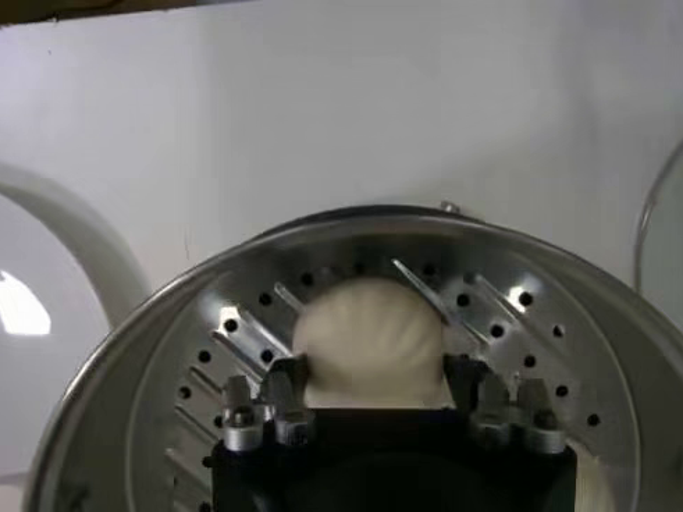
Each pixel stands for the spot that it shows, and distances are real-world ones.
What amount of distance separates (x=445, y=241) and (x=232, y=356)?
0.126 metres

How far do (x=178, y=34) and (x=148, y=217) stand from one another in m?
0.147

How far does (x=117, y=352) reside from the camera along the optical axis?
173mm

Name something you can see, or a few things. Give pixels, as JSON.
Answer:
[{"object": "baozi", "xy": [369, 341]}]

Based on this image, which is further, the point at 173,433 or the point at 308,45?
the point at 308,45

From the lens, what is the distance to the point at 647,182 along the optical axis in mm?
365

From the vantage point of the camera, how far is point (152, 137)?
1.218 ft

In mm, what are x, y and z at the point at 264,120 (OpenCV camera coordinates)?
(-61, -109, 368)

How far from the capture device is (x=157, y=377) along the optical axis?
235mm

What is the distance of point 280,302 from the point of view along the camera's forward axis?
0.779 ft

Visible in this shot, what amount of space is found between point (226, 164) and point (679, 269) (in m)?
0.387

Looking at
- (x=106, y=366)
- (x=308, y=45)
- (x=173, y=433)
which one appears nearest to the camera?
(x=106, y=366)

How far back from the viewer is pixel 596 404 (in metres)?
0.240

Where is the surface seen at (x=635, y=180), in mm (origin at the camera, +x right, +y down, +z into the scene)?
(242, -63, 365)

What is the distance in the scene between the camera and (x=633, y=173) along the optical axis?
14.35 inches

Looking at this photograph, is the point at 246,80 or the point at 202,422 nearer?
the point at 202,422

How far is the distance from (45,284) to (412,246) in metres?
0.317

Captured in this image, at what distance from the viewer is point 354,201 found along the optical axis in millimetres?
374
